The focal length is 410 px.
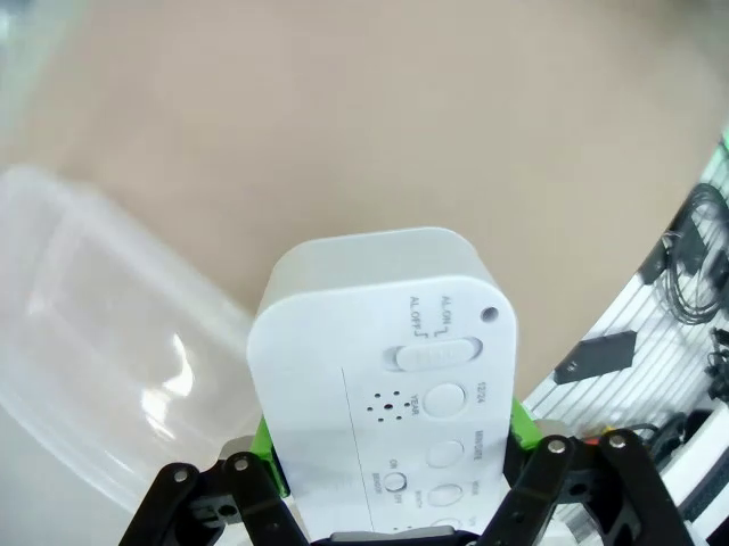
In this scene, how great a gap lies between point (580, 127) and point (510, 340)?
1.079ft

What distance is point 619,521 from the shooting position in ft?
0.245

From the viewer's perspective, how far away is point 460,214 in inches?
13.60

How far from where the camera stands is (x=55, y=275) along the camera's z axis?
32.5cm

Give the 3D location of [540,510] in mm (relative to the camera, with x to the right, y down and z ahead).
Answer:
(38, 50, 73)

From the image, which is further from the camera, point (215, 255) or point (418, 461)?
point (215, 255)

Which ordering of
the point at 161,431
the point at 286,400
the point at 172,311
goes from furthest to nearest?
the point at 161,431
the point at 172,311
the point at 286,400

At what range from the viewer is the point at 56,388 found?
1.007 ft

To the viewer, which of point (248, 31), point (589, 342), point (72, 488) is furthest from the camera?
point (589, 342)

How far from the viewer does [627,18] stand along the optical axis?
1.005 ft

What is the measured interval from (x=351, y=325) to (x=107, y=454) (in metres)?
0.371

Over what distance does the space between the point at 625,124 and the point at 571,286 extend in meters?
0.177

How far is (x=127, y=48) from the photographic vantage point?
28.4 centimetres

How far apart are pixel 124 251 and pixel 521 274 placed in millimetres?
363

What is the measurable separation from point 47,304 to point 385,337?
15.72 inches

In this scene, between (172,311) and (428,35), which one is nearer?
(428,35)

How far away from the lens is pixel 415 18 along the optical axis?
301 mm

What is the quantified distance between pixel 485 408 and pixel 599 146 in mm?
346

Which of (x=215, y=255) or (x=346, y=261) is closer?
(x=346, y=261)

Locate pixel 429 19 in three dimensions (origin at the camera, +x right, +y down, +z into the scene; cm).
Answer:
(5.7, -22.1, 30.2)

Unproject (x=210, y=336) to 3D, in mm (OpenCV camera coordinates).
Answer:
(-139, 53, 354)

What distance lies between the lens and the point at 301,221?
33.6cm

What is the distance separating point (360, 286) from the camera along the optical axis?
94 mm
